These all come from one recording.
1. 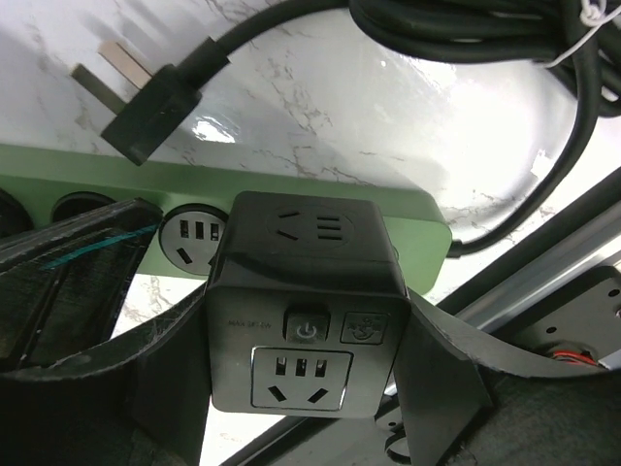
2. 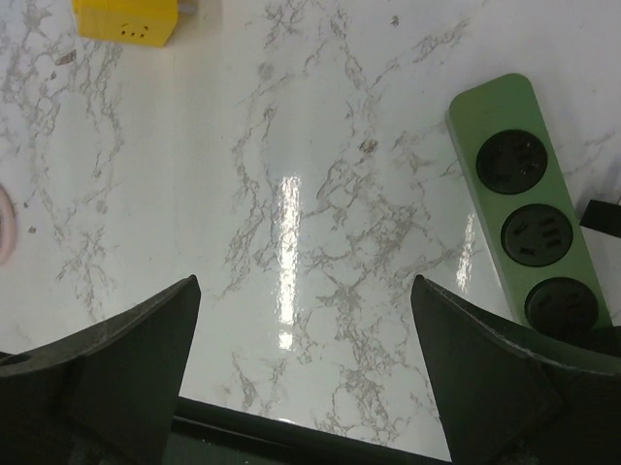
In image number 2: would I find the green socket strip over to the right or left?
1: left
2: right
2
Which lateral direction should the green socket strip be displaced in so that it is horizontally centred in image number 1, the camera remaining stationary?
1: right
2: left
1
